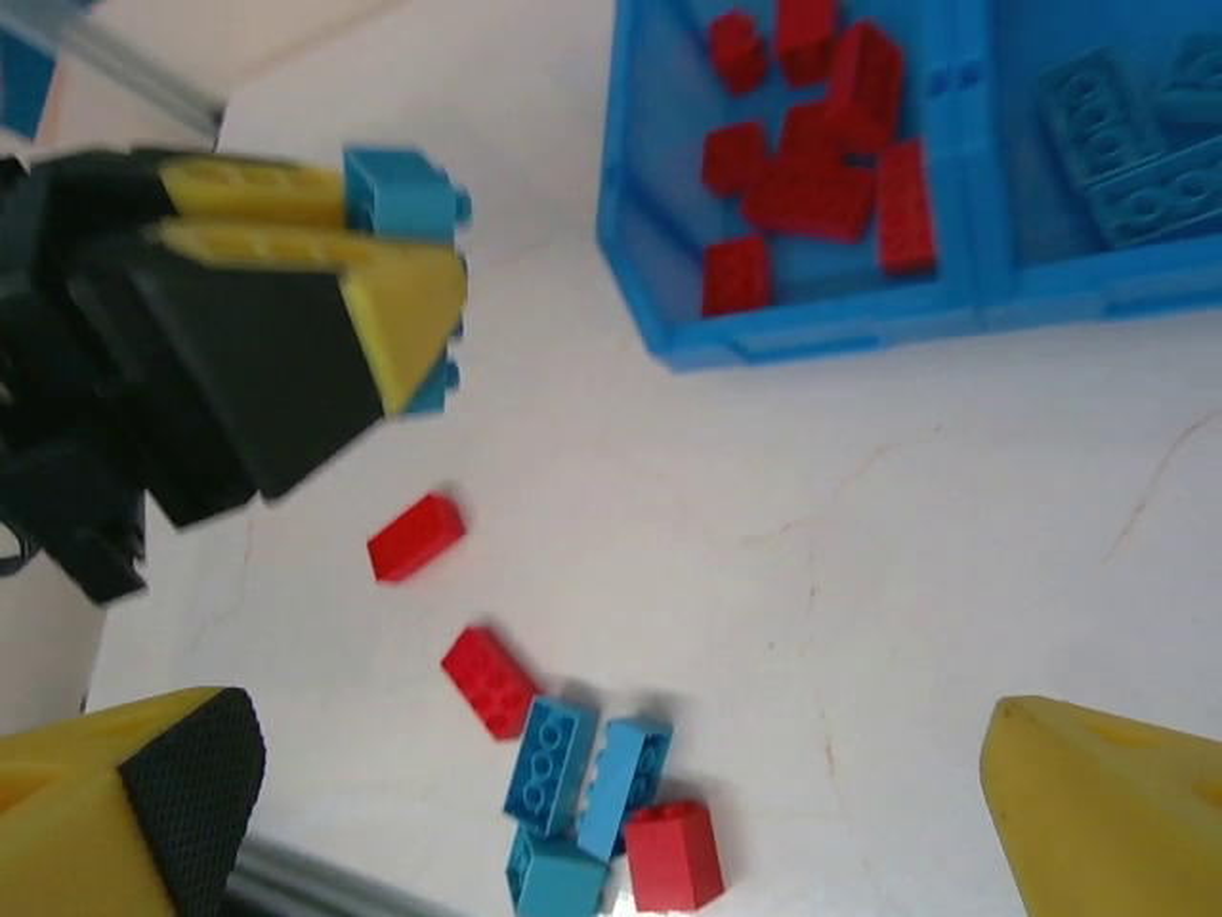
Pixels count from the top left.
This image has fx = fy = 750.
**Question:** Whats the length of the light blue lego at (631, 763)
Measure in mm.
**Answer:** about 68 mm

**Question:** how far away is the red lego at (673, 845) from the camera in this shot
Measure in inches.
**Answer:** about 13.3 in

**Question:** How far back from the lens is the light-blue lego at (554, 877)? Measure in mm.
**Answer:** about 366 mm

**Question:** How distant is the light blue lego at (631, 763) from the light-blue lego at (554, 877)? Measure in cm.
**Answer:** about 7.1 cm

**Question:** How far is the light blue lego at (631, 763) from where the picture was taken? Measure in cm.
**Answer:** about 35.9 cm

